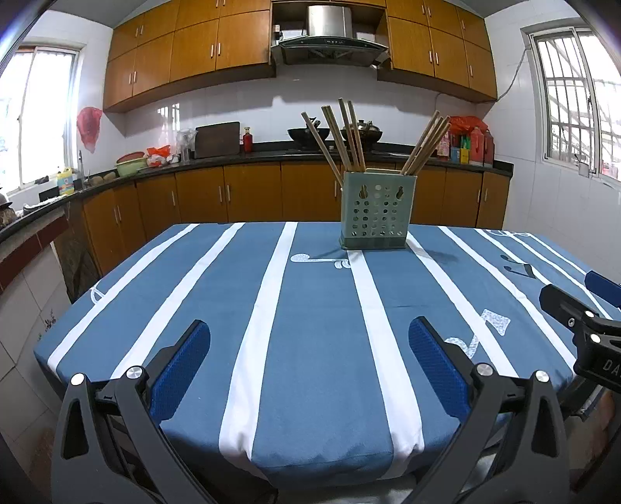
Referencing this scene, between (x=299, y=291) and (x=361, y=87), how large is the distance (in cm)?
208.6

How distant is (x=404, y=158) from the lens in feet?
4.710

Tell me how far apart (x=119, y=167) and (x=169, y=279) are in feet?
6.837

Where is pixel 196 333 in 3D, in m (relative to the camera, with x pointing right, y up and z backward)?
(-0.053, -0.038, -0.099)

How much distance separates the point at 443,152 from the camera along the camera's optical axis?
6.029ft

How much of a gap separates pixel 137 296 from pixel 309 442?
30.9 centimetres

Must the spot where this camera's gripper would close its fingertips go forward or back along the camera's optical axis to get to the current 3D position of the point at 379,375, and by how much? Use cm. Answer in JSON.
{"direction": "forward", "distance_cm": 6.0}

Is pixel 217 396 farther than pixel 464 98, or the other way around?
pixel 464 98

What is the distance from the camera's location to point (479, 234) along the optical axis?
0.532 meters

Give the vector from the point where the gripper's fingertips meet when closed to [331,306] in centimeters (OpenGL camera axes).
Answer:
(2.7, -3.3, -15.7)

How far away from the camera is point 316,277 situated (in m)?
0.354

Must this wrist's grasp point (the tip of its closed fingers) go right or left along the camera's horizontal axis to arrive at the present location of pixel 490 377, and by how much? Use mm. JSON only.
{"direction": "right", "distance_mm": 63}

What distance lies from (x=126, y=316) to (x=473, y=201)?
209.3 cm

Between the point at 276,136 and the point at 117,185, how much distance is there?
4.405 ft

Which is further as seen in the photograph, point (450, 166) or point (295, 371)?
point (450, 166)

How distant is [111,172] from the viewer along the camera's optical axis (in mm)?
1573

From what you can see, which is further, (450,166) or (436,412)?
(450,166)

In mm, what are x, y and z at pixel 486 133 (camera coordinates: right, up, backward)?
(1611, 1080, -1536)

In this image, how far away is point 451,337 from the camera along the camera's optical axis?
0.735ft

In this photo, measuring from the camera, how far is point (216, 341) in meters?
0.228

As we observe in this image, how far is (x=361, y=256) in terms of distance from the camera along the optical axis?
41.3 centimetres

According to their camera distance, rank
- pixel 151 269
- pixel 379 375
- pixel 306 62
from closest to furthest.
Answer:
pixel 379 375 → pixel 151 269 → pixel 306 62

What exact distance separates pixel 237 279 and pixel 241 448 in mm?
248

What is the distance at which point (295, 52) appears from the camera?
1347 mm

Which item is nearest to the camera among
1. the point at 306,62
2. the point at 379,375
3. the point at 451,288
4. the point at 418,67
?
the point at 379,375

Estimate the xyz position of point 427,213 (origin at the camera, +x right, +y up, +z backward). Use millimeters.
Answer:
(873, 286, -1603)

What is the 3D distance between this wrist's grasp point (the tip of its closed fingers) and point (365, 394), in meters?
0.108
